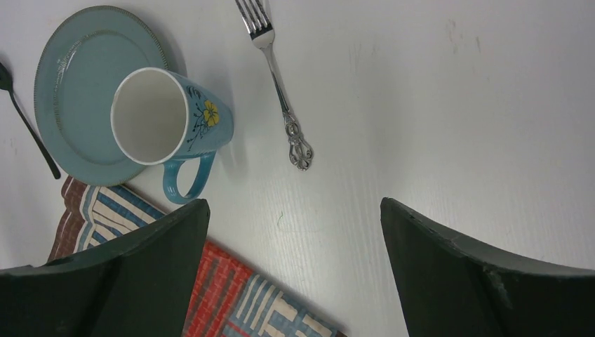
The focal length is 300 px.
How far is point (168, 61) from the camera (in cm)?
36.4
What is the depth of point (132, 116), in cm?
28.0
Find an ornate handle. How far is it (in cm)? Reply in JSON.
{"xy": [300, 149], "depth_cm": 32.2}
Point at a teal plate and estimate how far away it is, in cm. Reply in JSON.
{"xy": [102, 45], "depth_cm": 38.1}
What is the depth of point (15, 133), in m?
0.447
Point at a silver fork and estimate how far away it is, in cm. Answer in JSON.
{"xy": [259, 26], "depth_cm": 32.5}
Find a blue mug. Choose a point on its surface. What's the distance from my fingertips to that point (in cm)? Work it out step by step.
Where the fingertips would meet: pixel (292, 203), depth ≈ 15.0 cm
Blue mug: pixel (172, 119), depth ≈ 32.6 cm
Ahead = object depth − fingertip depth = 32.6 − 15.0 = 17.6 cm
Right of the fingertips ≈ -13.2 cm
Down from the fingertips ≈ -7.1 cm
Total distance = √(ahead² + right² + down²) = √(17.6² + (-13.2)² + (-7.1)²) = 23.1 cm
